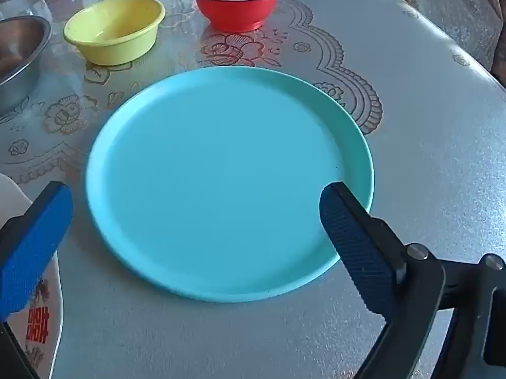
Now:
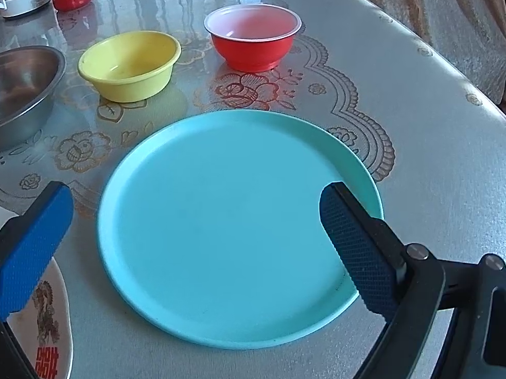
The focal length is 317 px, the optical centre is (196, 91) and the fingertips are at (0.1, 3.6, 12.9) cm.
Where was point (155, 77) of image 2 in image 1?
[140, 37]
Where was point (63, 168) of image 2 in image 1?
[51, 132]
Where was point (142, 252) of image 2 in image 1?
[131, 209]
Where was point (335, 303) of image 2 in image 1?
[328, 254]
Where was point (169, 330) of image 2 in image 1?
[160, 285]
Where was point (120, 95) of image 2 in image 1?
[106, 59]
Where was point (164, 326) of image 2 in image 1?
[155, 281]
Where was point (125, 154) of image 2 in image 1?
[112, 114]
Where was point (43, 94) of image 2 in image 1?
[29, 60]
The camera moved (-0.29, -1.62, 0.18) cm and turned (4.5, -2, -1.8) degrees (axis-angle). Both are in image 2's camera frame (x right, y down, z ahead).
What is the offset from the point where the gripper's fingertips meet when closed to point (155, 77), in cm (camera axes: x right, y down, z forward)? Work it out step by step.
Match in image 1: (140, 37)
Lens distortion: small
Without the rotation = (140, 37) rotated by (-4.5, 2, 1.8) degrees = (153, 61)
Parallax in y = 61 - 77 = -16 px
Pixels from centre = 61 - 91 = -30 px
Depth = (focal length * move down - pixels from centre * move ahead) / parallax = (317 * (-1.62) - (-30) * 0.18) / (-16) = (-513.54 - (-5.4)) / (-16) = -508.14 / (-16) = 31.8 cm
Right of the camera = (x - centre x) * depth / focal length = (155 - 196) * 31.8 / 317 = -4.1 cm
Down from the camera = (y - centre y) * depth / focal length = (77 - 91) * 31.8 / 317 = -1.4 cm
Offset = (right, down, depth) - fingertips = (-4.1, -1.4, 31.8) - (0.1, 3.6, 12.9) = (-4.2, -5.0, 18.9) cm
Would the fingertips close on that exact spot? no
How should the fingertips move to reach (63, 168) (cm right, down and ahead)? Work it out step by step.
Match in image 1: (51, 132)
Lens distortion: too large to triangulate
Estimated depth ~ 26.4 cm
Right of the camera ~ -12.1 cm
Down from the camera ~ 7.0 cm
Offset = (right, down, depth) - fingertips = (-12.1, 7.0, 26.4) - (0.1, 3.6, 12.9) = (-12.2, 3.4, 13.5) cm
Would the fingertips close on that exact spot? no
